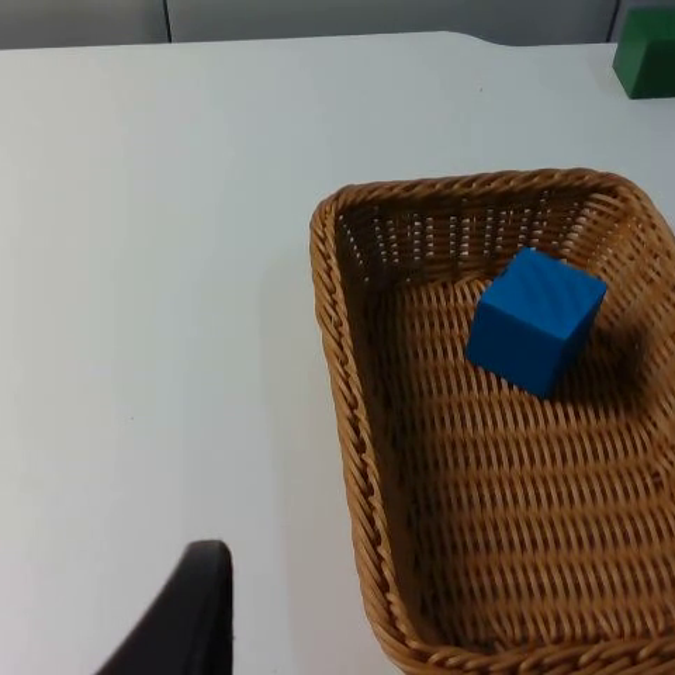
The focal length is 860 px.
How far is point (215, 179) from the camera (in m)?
0.637
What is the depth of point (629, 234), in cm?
50.1
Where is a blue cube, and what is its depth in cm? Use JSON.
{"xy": [535, 318], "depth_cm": 44.6}
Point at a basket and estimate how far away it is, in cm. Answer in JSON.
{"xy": [342, 366], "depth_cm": 42.7}
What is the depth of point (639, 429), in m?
0.464
